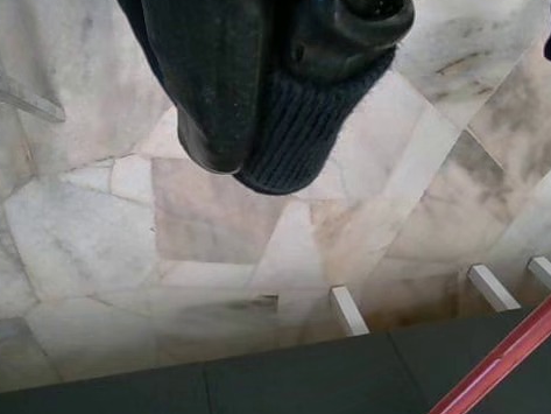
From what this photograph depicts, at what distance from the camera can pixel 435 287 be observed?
128.7 centimetres

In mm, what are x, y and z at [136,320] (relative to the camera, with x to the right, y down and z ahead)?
(-316, 256, 1051)

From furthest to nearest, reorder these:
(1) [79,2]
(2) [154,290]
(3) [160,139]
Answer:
(2) [154,290] → (3) [160,139] → (1) [79,2]

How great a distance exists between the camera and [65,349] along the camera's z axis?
104.1 cm

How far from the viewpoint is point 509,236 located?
1240mm

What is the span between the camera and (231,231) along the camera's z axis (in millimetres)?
976

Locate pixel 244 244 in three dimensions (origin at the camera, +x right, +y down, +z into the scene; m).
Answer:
(-0.069, 0.079, 1.006)

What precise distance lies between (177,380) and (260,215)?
0.355m

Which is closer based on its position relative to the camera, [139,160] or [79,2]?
[79,2]

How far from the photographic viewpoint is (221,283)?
1.057m

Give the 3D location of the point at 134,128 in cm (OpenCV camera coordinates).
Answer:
(-24.2, -13.4, 78.6)

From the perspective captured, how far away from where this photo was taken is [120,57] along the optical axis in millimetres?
708

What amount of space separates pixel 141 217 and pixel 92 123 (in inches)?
8.43

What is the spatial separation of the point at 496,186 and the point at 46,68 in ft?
3.195

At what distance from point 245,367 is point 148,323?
0.311 m

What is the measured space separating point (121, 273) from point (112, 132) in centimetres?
32.4

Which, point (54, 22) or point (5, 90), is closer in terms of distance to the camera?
point (5, 90)

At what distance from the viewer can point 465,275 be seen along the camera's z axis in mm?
1292

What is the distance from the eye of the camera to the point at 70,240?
0.880m

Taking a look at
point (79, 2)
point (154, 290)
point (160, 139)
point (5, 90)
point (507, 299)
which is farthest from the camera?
point (507, 299)

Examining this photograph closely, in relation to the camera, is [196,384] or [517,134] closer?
[196,384]

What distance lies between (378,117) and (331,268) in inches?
15.46

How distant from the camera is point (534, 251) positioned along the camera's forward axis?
131.4 cm
